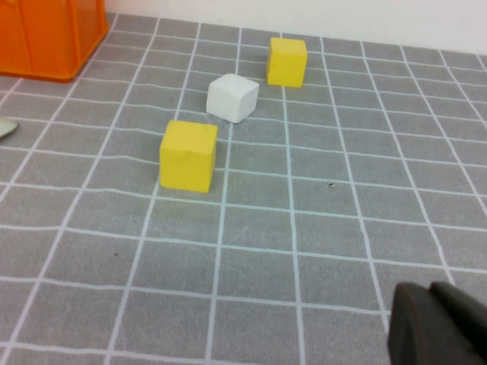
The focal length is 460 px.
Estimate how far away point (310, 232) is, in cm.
31.6
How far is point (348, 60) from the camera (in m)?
0.537
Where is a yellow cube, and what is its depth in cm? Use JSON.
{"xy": [188, 146], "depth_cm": 31.5}
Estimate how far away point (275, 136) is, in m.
0.401
